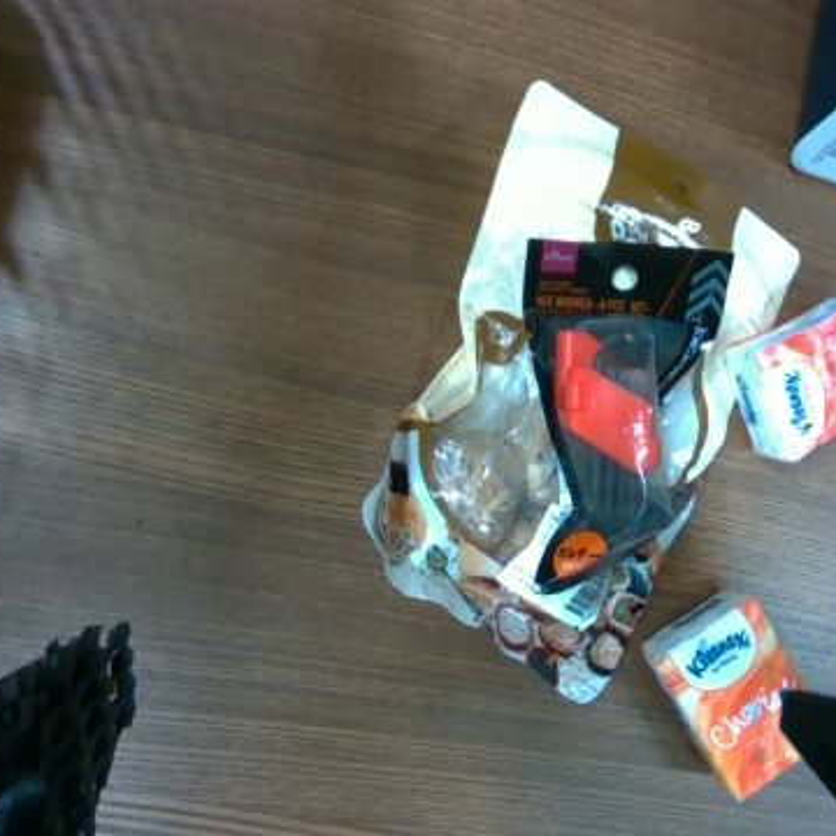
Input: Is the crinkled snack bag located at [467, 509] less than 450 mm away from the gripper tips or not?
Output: yes
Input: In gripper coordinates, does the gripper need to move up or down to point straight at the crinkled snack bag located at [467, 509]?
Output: down
